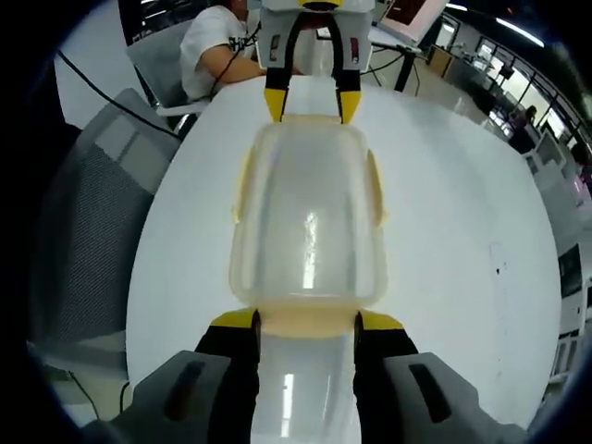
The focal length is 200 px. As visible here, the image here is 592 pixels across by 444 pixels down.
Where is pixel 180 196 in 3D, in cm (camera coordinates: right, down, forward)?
(-18.0, -4.1, 24.7)

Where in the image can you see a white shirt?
[217,42]

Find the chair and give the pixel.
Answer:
[82, 214]

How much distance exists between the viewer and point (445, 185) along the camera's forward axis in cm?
27.3

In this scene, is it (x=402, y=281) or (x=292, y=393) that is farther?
(x=402, y=281)

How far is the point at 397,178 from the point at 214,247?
0.274 m

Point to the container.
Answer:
(309, 218)

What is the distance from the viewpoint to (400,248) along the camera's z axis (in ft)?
0.734

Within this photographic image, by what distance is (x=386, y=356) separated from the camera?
0.060 meters

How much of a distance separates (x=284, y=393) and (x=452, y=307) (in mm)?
235

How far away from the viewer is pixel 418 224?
23.9 centimetres

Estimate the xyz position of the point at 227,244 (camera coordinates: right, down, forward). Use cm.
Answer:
(-9.0, 2.4, 22.0)

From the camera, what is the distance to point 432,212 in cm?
24.8

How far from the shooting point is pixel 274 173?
0.211 m

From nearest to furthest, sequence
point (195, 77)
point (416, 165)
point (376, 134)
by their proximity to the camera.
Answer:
point (416, 165), point (376, 134), point (195, 77)

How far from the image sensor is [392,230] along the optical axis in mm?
234

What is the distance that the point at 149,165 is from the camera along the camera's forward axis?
26.0 cm

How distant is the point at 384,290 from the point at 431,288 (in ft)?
0.240

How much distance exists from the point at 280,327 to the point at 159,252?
0.208 metres

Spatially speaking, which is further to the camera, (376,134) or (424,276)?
(376,134)
